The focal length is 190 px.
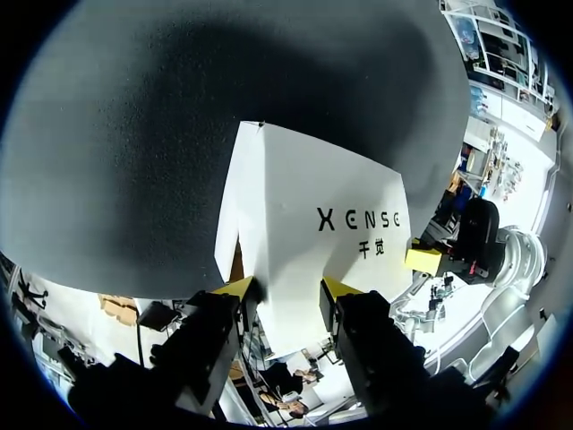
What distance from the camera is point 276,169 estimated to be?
11.4cm

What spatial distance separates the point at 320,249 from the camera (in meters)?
0.127

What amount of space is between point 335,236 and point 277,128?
0.086 m

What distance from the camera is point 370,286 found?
153mm

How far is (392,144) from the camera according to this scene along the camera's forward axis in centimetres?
23.7

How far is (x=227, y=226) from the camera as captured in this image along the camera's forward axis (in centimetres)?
15.7

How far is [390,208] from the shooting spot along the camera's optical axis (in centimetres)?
18.5

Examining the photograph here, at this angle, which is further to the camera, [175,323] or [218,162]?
[175,323]

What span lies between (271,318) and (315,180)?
0.317 ft

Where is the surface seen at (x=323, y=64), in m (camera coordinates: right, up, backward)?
(0.033, 0.138, -0.138)

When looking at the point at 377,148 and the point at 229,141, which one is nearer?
the point at 229,141

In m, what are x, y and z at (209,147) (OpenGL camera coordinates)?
(-0.064, 0.051, -0.139)

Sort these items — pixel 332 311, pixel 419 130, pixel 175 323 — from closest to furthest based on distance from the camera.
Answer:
pixel 332 311, pixel 419 130, pixel 175 323

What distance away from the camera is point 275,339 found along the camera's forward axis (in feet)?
0.352

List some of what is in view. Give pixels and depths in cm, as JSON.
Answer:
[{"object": "printed lid", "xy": [313, 206], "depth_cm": 12.7}]

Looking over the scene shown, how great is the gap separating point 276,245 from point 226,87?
0.403 feet

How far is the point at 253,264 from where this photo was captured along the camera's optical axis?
0.119m

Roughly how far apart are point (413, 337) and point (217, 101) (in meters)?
1.579
